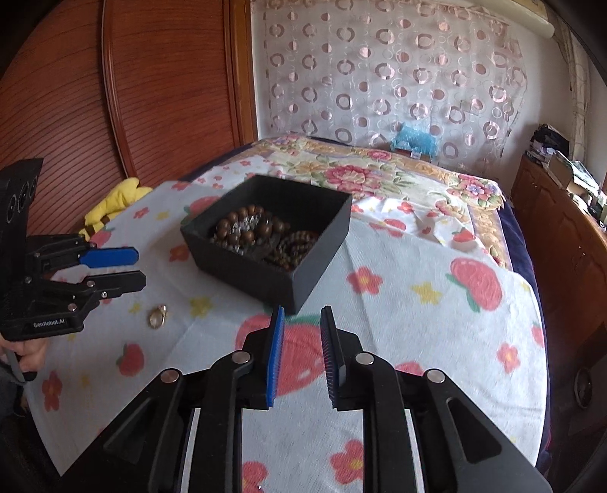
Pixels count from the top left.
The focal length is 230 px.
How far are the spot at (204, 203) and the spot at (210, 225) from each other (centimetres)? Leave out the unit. 13.1
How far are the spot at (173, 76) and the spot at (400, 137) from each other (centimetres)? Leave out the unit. 168.7
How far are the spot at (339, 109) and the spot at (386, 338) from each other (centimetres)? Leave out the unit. 204.2
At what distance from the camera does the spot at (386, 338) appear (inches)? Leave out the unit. 7.0
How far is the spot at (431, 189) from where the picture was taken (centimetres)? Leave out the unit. 93.9
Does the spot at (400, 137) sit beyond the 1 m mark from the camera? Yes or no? Yes.
